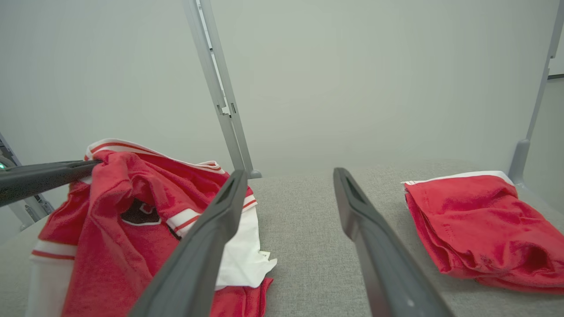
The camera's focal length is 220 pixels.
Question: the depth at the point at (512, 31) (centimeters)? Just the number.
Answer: 58

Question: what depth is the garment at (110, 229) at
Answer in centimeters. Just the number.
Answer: 15

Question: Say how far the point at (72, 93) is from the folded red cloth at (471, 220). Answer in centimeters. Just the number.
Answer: 117

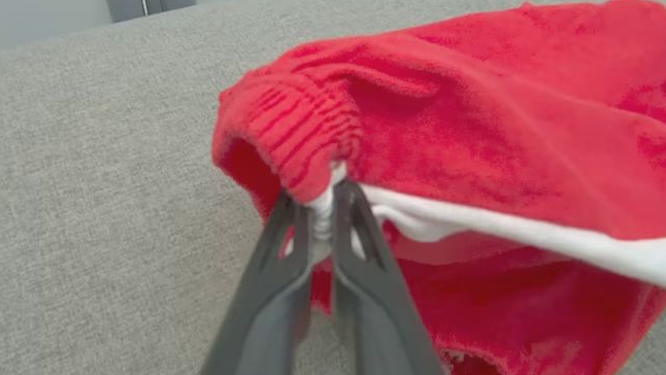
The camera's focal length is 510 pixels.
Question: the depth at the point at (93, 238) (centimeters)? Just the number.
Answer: 21

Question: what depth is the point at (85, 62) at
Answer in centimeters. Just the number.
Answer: 29

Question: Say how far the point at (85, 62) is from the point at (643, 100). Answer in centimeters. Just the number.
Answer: 29

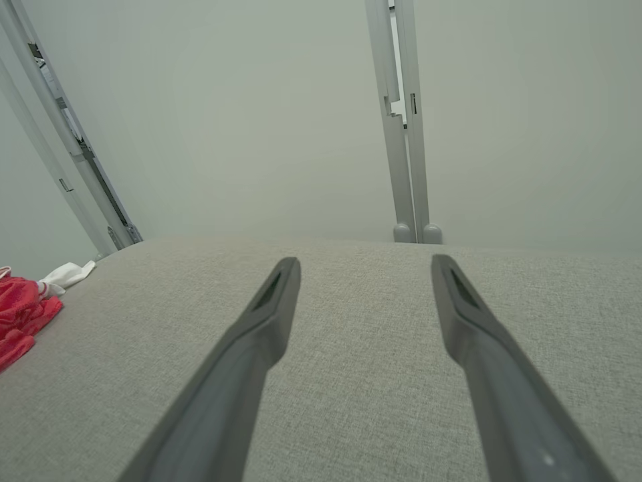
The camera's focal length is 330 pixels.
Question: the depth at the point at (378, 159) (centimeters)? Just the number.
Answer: 67

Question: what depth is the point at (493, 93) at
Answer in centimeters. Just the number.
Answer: 51

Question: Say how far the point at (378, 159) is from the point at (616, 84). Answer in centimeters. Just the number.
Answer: 40

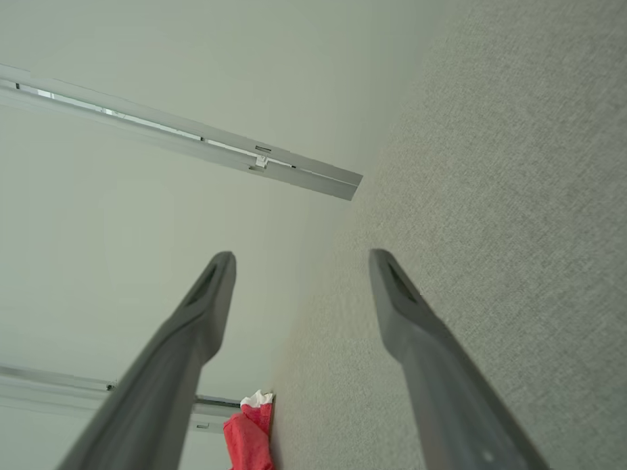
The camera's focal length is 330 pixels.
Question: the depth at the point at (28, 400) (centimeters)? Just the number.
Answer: 112

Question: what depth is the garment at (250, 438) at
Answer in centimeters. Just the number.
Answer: 49

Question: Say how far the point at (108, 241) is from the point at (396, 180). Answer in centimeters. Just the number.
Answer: 81

